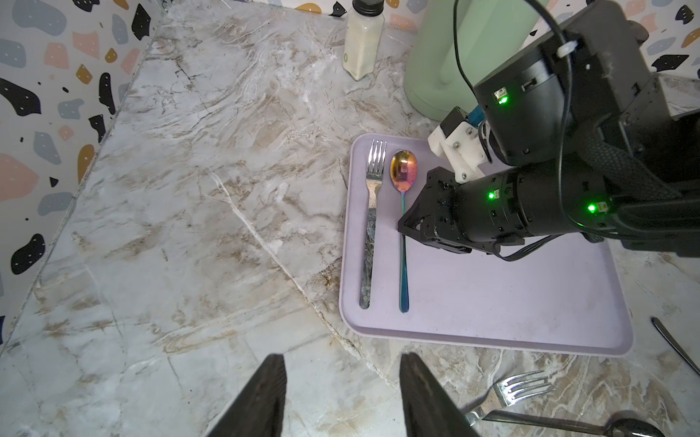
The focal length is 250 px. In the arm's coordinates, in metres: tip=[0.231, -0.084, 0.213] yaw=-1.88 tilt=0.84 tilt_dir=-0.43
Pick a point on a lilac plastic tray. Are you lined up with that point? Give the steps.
Lilac plastic tray: at (548, 301)
Going straight down, the gripper lands at: (323, 336)
Offset right in the image: about 0.293 m
Offset up in the image: about 0.037 m
Image right, in the arm's axes = (cos(yaw), sin(yaw)) = (cos(-1.88), sin(-1.88)) = (-0.304, -0.953)
Image up, in the arm's axes = (-sin(yaw), cos(yaw)) = (0.953, -0.304)
Move = offset right * image right + offset up * image up = 0.293 * (-0.304, -0.953) + 0.037 * (0.953, -0.304) = (-0.054, -0.290) m
New position = tip + move = (0.231, -0.084) + (-0.054, -0.290) = (0.177, -0.374) m
Length of the move = sqrt((-0.054)^2 + (-0.290)^2) = 0.295 m
Lined up (within 0.02 m)? 0.295 >= 0.02, so no
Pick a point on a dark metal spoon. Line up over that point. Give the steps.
Dark metal spoon: at (625, 424)
Going straight down, the gripper lands at: (323, 336)
Offset right in the image: about 0.342 m
Offset up in the image: about -0.089 m
Image right, in the arm's axes = (cos(yaw), sin(yaw)) = (cos(-1.88), sin(-1.88)) = (-0.304, -0.953)
Image up, in the arm's axes = (-sin(yaw), cos(yaw)) = (0.953, -0.304)
Move = offset right * image right + offset up * image up = 0.342 * (-0.304, -0.953) + (-0.089) * (0.953, -0.304) = (-0.189, -0.299) m
New position = tip + move = (0.231, -0.084) + (-0.189, -0.299) = (0.042, -0.383) m
Length of the move = sqrt((-0.189)^2 + (-0.299)^2) = 0.354 m
Lined up to begin with (within 0.02 m)? 0.354 >= 0.02, so no
